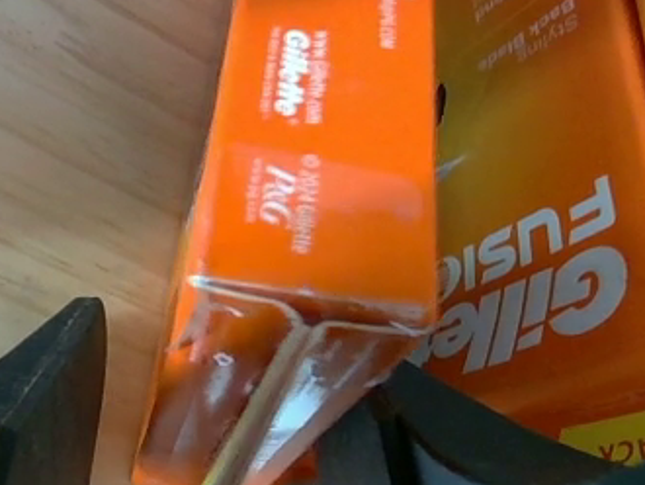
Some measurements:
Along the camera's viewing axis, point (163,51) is 20 cm out.
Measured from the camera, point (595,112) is 13 cm away.
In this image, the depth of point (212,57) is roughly 21 cm.
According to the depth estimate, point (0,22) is 17 cm from the camera.
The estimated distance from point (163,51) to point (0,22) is 5 cm.
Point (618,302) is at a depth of 12 cm.
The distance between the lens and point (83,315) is 13 cm.
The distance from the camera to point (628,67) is 13 cm.
